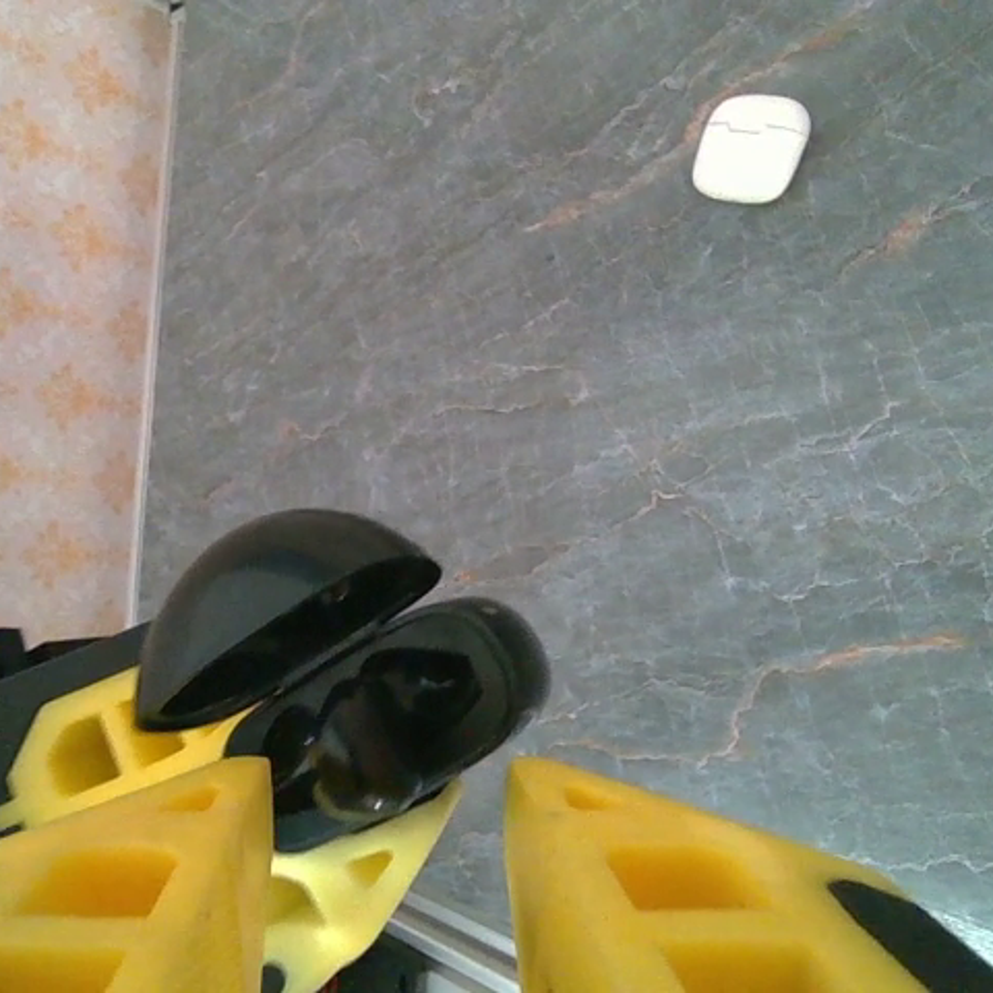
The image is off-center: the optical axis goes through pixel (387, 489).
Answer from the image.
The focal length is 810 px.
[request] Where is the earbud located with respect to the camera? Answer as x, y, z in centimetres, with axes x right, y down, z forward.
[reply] [-0.1, 3.4, 10.2]
